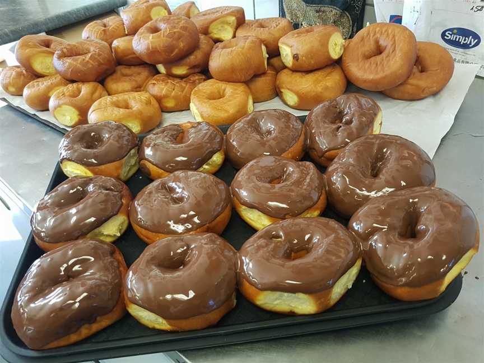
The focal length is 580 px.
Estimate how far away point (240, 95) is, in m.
0.728
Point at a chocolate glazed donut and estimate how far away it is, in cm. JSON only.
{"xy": [415, 240], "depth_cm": 47.8}
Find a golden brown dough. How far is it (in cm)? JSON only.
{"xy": [128, 111], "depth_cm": 71.8}
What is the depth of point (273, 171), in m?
0.566
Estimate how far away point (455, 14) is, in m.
0.754
